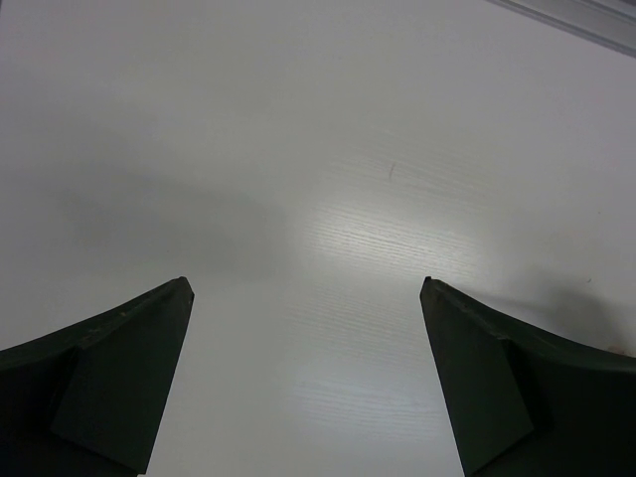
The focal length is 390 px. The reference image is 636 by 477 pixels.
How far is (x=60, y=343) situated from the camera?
0.086 m

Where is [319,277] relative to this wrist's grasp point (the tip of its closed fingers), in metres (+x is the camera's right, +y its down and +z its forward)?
(0.005, 0.017, 0.210)

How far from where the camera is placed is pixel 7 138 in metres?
0.302

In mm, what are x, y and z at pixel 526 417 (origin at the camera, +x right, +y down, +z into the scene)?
(40, 35, 75)

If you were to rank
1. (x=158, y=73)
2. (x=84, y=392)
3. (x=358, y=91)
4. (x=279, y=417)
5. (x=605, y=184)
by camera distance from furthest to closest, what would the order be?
1. (x=605, y=184)
2. (x=279, y=417)
3. (x=358, y=91)
4. (x=158, y=73)
5. (x=84, y=392)

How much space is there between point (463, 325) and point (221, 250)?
0.267 m

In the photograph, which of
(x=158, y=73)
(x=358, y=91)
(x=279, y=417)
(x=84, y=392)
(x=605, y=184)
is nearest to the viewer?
(x=84, y=392)

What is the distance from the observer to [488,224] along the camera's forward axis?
38.2cm

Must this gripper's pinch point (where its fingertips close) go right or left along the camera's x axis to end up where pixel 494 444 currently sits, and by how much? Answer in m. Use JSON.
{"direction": "right", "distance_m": 0.047}

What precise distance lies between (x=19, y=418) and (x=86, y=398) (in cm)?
1.9

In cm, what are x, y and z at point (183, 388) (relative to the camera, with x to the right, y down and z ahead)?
(-12.5, 13.4, 34.9)

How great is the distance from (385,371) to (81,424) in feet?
1.083

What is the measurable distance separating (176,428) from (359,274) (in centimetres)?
21.8

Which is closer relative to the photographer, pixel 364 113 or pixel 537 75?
pixel 364 113

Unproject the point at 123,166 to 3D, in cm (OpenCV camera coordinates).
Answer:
(-16.4, -6.0, 32.0)

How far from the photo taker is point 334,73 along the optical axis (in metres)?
0.338

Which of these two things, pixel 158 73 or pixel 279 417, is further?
pixel 279 417

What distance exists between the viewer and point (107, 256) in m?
0.327

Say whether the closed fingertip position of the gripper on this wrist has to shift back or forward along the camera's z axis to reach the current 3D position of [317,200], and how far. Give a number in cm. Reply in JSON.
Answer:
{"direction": "forward", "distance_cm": 20.2}

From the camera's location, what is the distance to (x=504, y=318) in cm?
10.0

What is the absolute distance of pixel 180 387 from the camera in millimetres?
349

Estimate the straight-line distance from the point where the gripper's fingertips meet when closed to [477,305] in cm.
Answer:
6.4

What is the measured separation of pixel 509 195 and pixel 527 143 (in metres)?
0.053

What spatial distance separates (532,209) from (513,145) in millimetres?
67

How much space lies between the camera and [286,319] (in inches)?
14.10

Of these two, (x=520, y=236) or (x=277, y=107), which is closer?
(x=277, y=107)

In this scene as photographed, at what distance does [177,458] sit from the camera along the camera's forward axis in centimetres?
35.5
